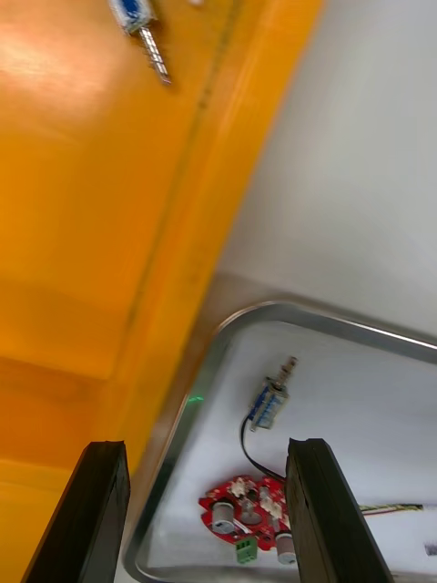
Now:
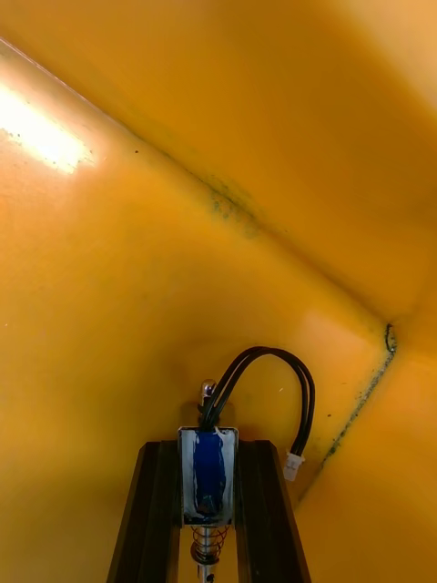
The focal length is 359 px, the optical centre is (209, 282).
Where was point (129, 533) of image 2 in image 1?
on the gripper
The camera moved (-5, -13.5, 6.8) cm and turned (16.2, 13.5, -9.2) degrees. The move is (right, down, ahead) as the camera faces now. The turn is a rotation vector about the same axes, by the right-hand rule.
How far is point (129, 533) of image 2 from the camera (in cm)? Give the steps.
Same point in image 1: it moves with the camera, so can't triangulate
Depth by eye ≈ 7.1 cm
